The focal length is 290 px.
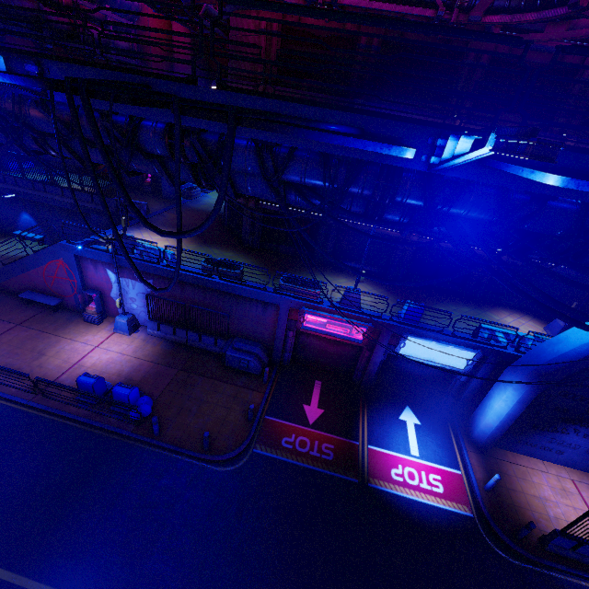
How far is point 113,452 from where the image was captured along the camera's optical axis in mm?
12055

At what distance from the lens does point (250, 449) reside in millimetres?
13031

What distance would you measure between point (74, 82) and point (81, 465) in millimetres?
13386

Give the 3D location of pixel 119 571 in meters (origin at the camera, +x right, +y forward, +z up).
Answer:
(-5.44, 9.13, -8.60)

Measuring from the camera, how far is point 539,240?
279 inches

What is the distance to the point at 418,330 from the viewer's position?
14.4 metres

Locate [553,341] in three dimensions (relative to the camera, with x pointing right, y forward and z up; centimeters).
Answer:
(1081, 1229, -198)

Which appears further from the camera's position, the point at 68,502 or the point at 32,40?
the point at 32,40

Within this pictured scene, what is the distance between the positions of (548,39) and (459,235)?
410 inches

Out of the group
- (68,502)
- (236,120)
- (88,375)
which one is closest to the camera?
(236,120)

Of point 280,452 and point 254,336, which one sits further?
point 254,336

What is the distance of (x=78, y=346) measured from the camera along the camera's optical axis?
16234mm

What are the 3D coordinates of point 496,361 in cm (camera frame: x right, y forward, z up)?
(980, 1428, -324)

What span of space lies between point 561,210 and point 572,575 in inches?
547

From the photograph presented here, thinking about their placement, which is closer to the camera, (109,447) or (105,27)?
(109,447)

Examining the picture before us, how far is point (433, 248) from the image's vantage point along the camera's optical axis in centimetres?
1852

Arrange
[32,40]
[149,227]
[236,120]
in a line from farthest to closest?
[32,40] → [149,227] → [236,120]

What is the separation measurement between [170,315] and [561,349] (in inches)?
733

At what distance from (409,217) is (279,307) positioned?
30.5ft

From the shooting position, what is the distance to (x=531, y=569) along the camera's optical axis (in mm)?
10844

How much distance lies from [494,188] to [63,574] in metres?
15.7

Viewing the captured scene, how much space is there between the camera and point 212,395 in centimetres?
1489

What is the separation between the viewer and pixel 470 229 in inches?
277
